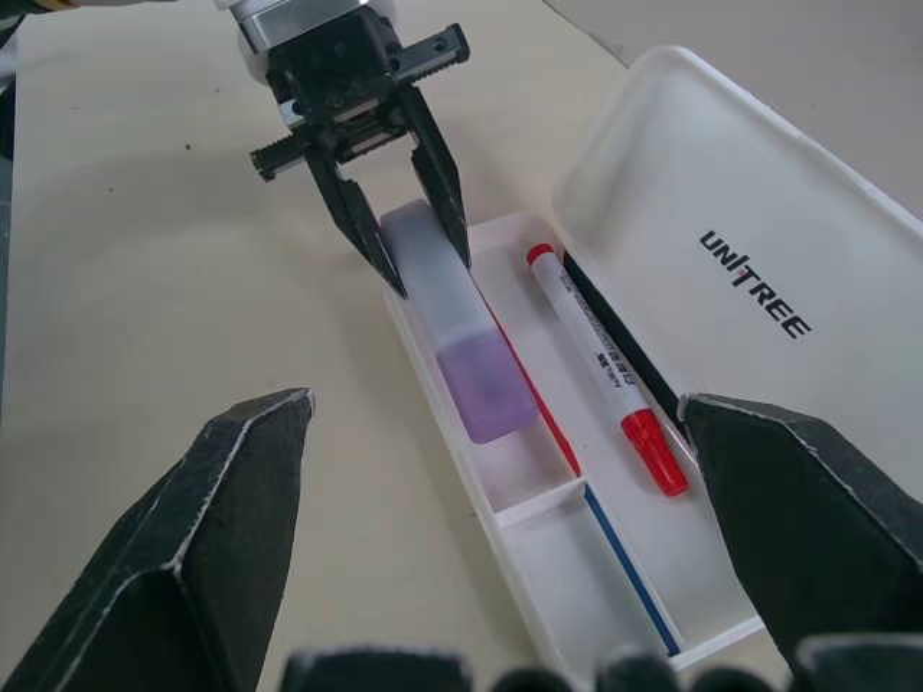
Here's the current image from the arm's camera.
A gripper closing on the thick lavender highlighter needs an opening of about one inch.
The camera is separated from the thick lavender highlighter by eight inches.
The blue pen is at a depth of seven inches.
